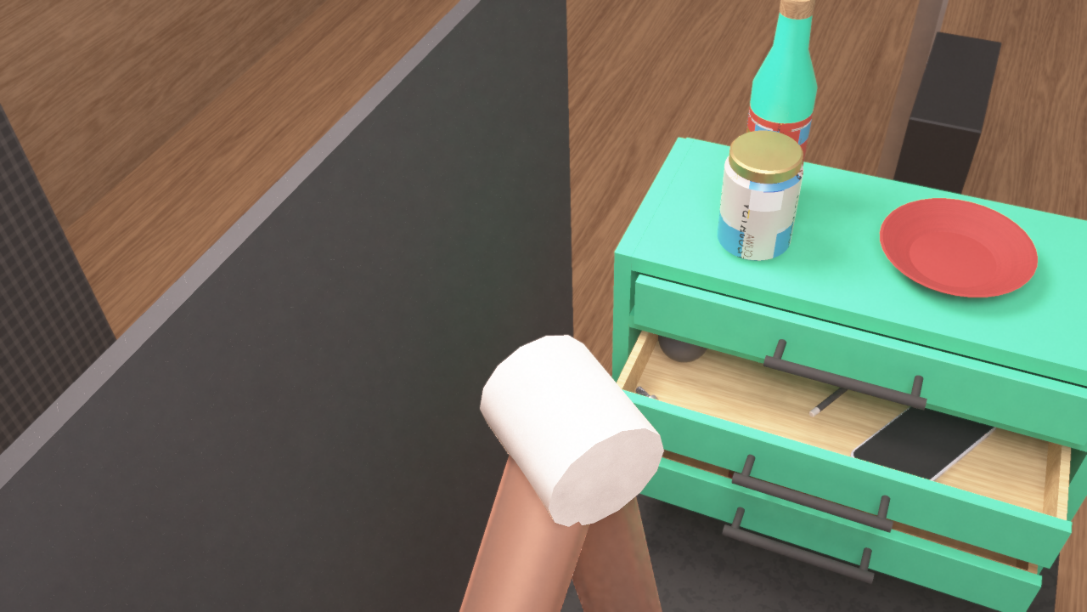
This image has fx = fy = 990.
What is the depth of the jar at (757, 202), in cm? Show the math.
Real span ~ 12.4 cm
Edges: (747, 259), (771, 131)
Apparent span = sqrt((771 - 747)**2 + (259 - 131)**2) = 130 px
Depth = focal length * real span / apparent span = 990 * 12.4 / 130 = 94.4 cm
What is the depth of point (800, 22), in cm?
87.7
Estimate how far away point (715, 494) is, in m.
1.016
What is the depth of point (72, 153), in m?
3.043
